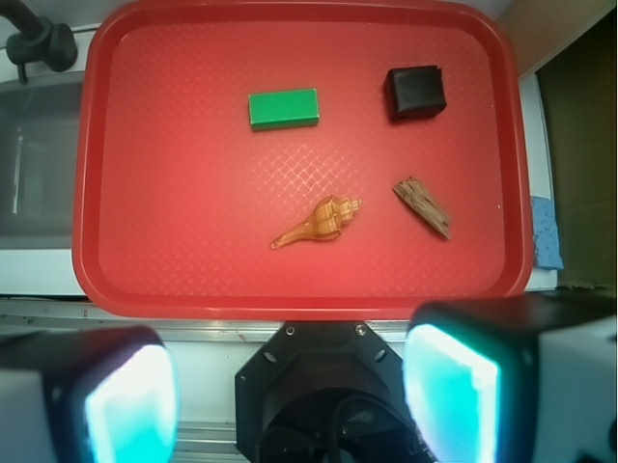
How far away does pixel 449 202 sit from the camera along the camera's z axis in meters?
0.29

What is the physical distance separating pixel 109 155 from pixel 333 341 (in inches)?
10.42

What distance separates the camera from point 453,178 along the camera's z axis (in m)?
0.29

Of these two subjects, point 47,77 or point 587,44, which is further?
point 47,77

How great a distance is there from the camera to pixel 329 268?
11.27 inches

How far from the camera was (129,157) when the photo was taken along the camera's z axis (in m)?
0.29

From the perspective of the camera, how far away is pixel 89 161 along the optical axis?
0.28 meters

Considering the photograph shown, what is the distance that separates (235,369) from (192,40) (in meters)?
0.31

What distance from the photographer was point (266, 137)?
0.29m

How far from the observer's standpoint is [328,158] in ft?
0.96

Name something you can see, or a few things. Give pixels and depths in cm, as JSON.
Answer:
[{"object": "black block", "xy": [415, 92], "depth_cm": 27.3}, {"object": "green block", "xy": [282, 108], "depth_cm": 28.2}, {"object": "shell", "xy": [319, 222], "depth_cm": 26.8}, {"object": "chip", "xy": [422, 206], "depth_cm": 27.6}, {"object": "whole red tray", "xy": [98, 174], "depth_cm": 28.6}]

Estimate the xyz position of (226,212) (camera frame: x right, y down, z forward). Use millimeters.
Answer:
(-60, -21, 287)

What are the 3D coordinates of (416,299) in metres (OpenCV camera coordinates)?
(0.110, 0.057, 0.282)

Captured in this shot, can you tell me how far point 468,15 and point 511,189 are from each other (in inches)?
6.91

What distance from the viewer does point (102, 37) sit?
286 millimetres

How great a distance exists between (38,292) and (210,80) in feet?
0.85
